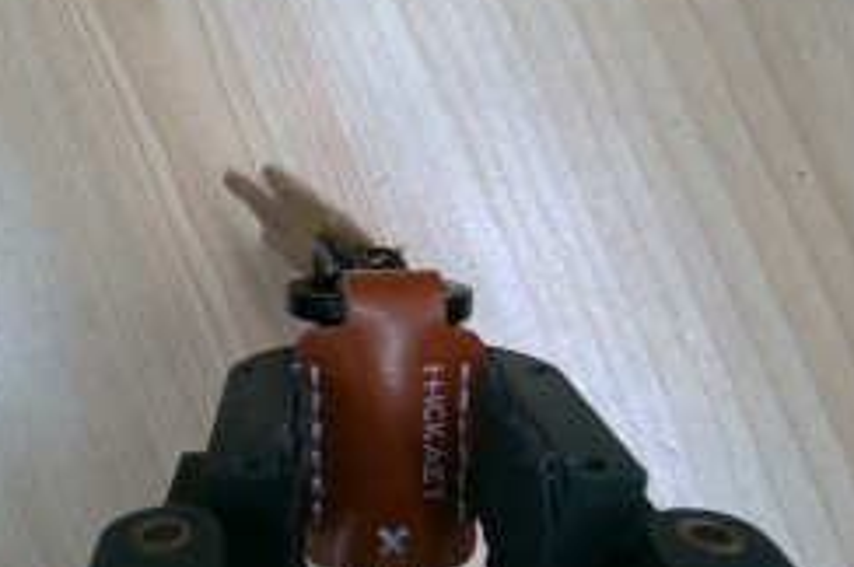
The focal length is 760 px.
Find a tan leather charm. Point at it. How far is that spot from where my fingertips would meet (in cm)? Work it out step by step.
Where the fingertips would meet: pixel (384, 411), depth ≈ 11.2 cm
Tan leather charm: pixel (390, 365), depth ≈ 8.0 cm
Forward = object depth - fingertip depth = 8.0 - 11.2 = -3.2 cm
Right of the fingertips ≈ -0.2 cm
Down from the fingertips ≈ -0.7 cm
Distance = √(forward² + right² + down²) = √((-3.2)² + (-0.2)² + (-0.7)²) = 3.3 cm
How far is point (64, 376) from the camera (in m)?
0.18
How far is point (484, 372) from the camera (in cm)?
8.9
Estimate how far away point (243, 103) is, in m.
0.18
